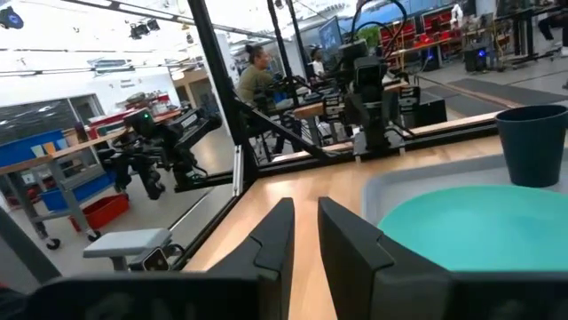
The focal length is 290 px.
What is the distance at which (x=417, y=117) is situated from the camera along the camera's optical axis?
2.378 metres

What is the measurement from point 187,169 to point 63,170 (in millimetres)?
2501

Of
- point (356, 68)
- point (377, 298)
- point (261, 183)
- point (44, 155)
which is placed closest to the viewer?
point (377, 298)

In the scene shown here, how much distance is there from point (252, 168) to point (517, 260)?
608 millimetres

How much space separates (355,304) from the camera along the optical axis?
0.229 ft

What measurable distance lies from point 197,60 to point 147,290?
217.19 inches

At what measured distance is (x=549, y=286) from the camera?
35 mm

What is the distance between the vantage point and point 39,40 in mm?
3571

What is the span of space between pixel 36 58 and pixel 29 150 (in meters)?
1.884

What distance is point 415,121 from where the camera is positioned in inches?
93.83

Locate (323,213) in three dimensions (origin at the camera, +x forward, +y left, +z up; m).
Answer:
(0.093, -0.013, -0.018)

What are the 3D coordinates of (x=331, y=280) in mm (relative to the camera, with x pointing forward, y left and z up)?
(87, -15, -37)

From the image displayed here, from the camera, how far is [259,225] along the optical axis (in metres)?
0.077

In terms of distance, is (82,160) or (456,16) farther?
(456,16)

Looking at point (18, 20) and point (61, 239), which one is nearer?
point (61, 239)

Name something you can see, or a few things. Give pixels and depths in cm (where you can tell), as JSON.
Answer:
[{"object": "person", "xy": [258, 66]}, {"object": "plate", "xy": [479, 223], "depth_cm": 37.5}]

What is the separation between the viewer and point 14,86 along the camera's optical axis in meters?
3.358

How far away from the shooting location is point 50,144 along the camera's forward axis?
8.165ft
